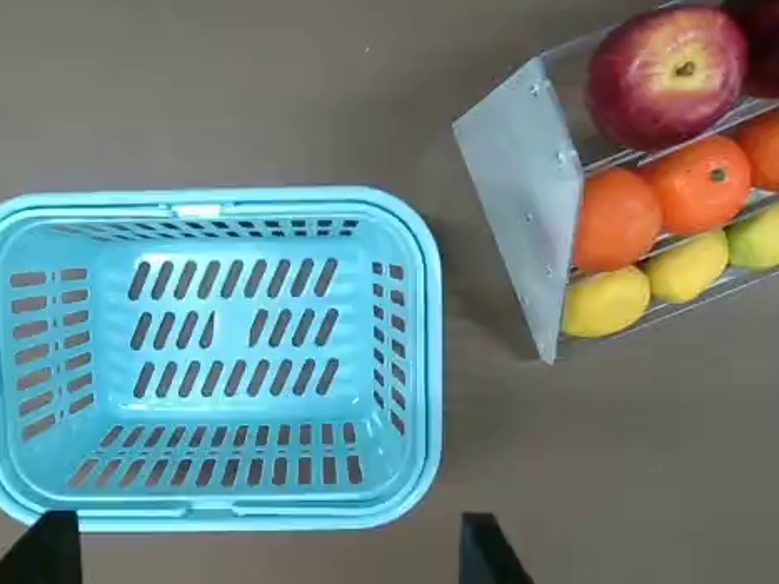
1. Identify whether the end effector should move up or down in the wrist image to point at the apple @ (x=666, y=70).
up
2. Check: the apple @ (x=666, y=70) lies to the left of the end effector? True or false?
false
3. How far from the camera would you say the apple @ (x=666, y=70) is?
0.341 m
